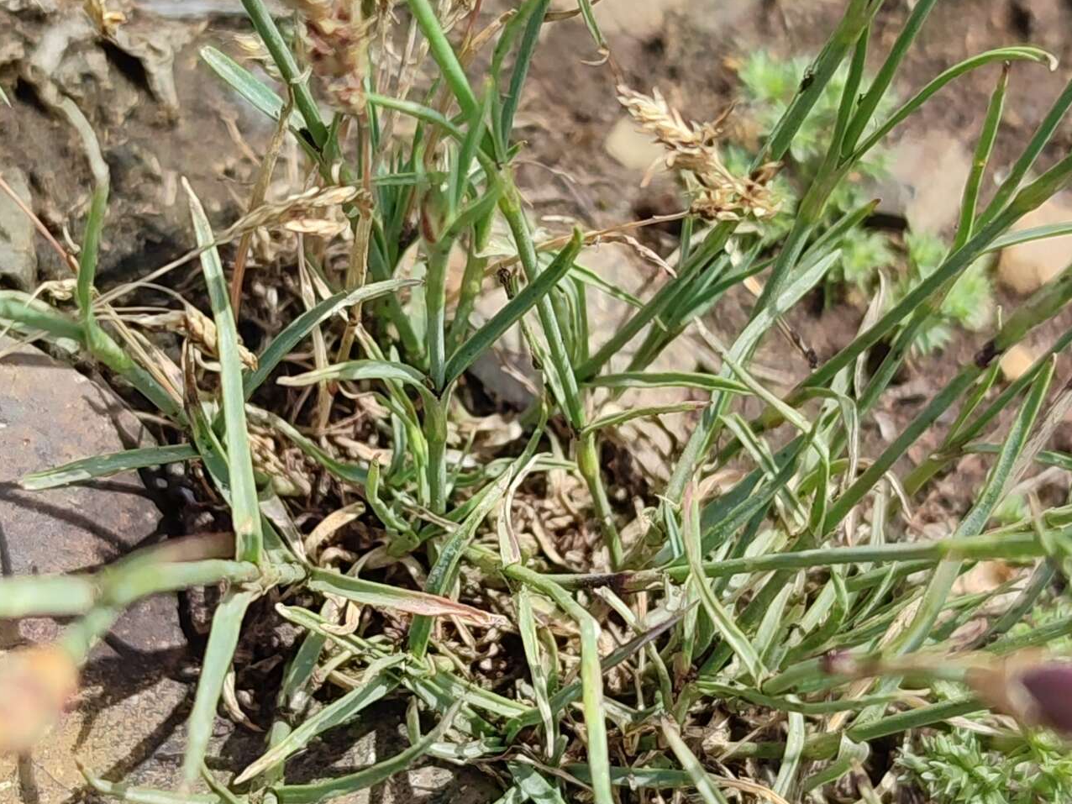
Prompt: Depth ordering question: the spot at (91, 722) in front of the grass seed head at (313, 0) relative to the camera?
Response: No

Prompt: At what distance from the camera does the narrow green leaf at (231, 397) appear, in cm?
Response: 20.7 centimetres from the camera.

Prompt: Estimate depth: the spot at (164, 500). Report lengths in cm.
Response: 27.9 centimetres or so.

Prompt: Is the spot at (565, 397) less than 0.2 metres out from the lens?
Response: No

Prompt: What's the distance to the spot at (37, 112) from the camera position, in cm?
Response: About 29.7 centimetres from the camera.

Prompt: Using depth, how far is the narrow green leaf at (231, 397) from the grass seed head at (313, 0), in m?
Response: About 0.058 metres apart.

